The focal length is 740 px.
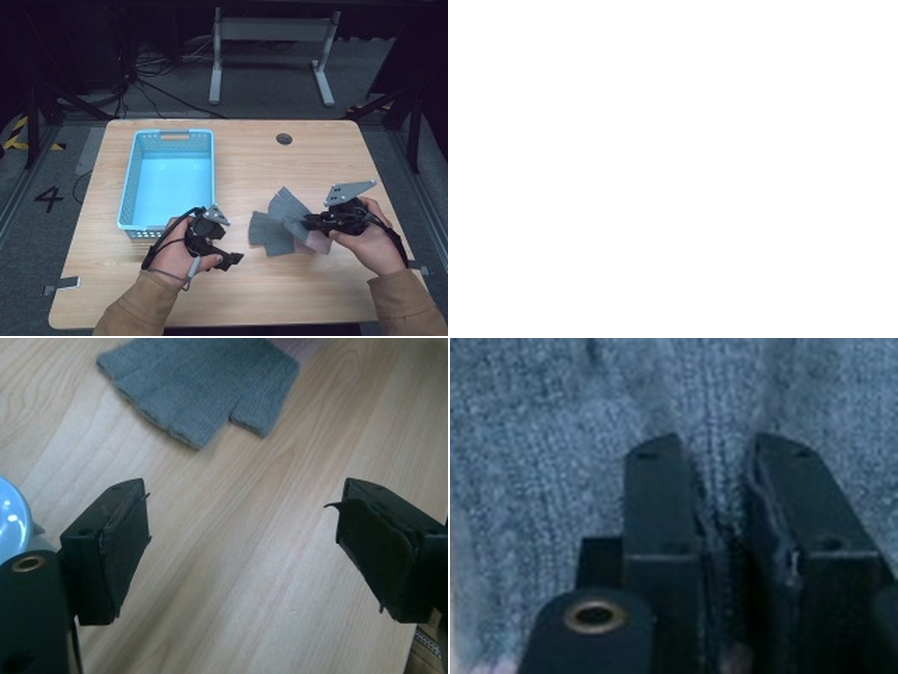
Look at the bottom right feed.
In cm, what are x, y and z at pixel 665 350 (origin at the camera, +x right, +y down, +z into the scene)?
(-0.1, -2.3, 10.6)

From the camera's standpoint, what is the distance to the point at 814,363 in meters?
0.113

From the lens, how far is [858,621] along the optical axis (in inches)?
2.96

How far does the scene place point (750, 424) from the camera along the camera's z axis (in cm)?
10.2

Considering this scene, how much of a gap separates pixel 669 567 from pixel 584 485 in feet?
0.122

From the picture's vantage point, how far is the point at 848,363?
11.5 cm

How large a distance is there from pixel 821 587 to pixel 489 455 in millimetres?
54

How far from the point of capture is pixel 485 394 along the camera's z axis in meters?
0.104

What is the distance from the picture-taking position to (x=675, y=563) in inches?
2.94

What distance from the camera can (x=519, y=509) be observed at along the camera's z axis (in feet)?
0.355

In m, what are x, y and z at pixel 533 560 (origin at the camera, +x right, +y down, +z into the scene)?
(-0.021, 0.008, 0.110)

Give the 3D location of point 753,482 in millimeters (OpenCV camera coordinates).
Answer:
(10, -3, 93)

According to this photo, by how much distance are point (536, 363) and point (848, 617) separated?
0.189 feet

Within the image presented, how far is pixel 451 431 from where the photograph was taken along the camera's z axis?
0.105 metres

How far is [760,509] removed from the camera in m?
0.089
